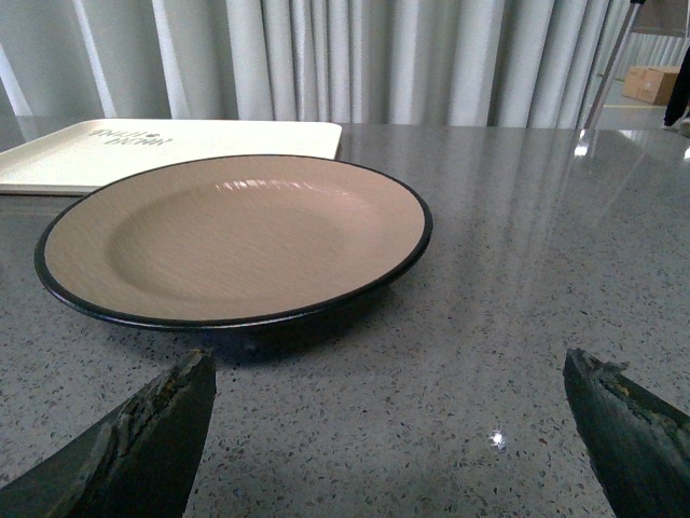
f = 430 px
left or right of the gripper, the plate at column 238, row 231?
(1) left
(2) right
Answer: (1) left
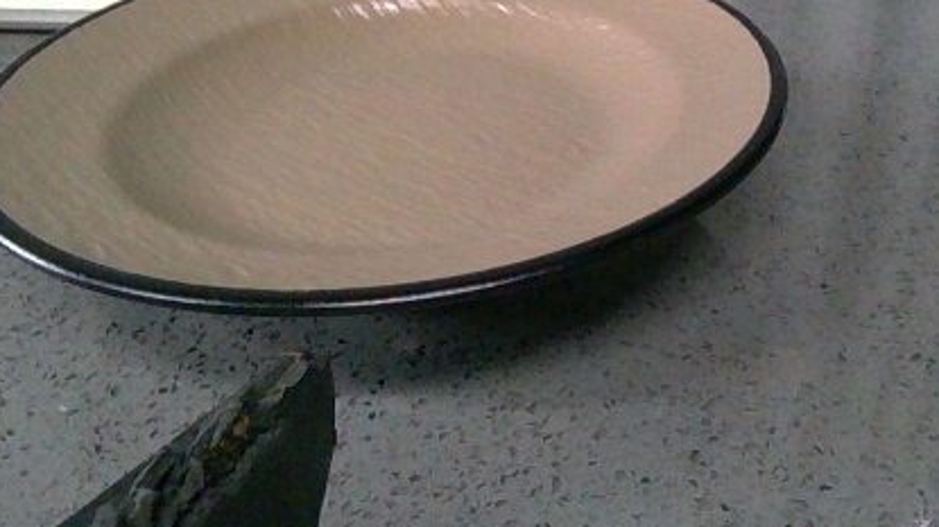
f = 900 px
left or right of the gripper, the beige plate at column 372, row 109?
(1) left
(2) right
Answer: (1) left
